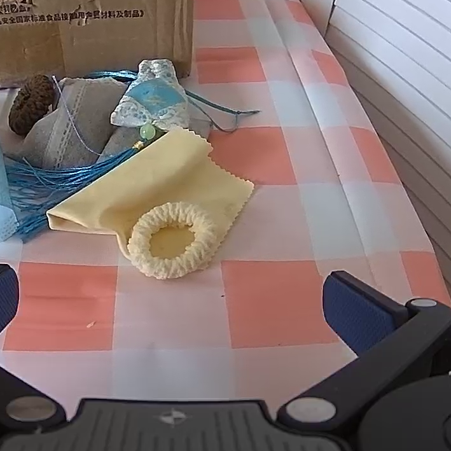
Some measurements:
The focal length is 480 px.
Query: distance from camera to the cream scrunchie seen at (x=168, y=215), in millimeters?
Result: about 255 mm
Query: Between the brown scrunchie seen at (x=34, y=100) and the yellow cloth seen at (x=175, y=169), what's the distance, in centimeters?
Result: about 11.1 cm
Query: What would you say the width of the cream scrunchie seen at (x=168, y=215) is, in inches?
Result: about 1.9 in
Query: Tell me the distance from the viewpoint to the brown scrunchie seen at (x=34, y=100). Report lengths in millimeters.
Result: about 308 mm
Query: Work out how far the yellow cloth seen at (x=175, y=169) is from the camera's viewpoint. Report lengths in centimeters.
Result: about 27.1 cm
